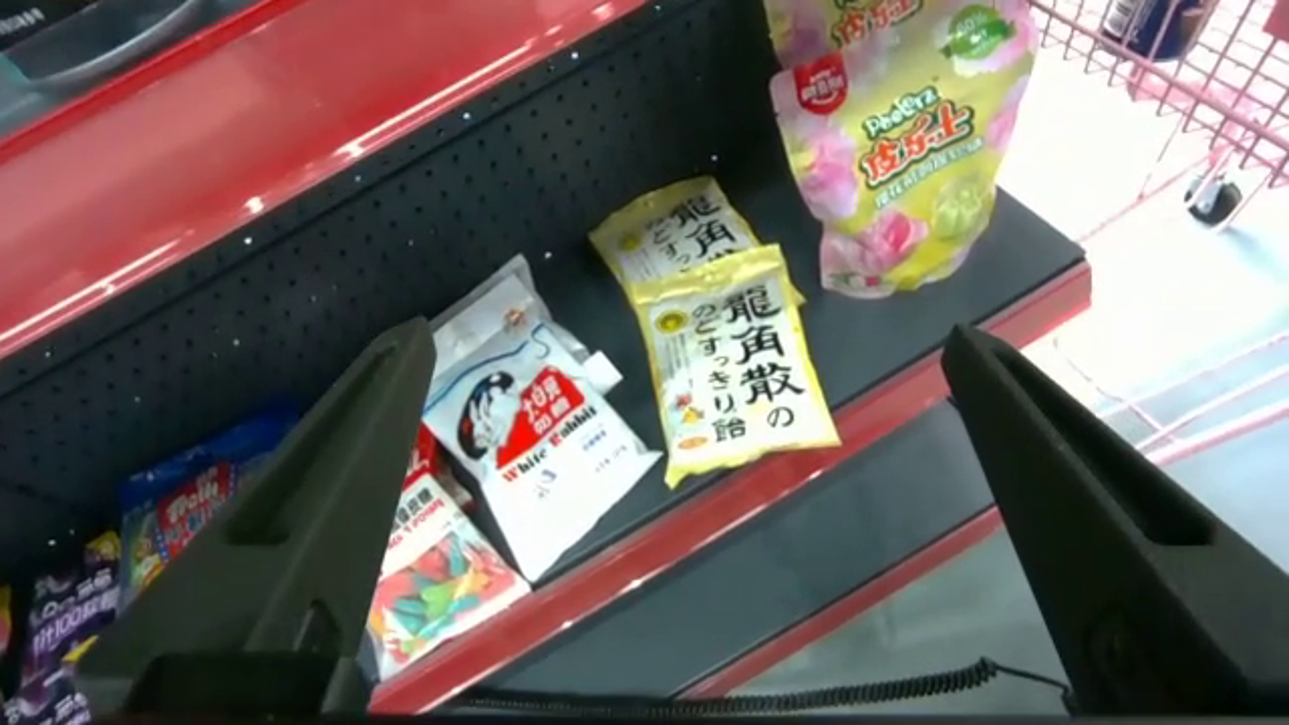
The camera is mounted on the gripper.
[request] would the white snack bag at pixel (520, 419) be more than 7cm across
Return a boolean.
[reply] True
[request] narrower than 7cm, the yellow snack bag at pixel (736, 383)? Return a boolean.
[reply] False
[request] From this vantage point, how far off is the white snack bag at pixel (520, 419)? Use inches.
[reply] 20.8
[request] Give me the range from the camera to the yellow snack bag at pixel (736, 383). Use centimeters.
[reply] 51.6
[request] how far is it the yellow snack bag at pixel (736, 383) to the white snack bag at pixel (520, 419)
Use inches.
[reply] 6.8
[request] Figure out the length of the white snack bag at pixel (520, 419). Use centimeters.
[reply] 17.9
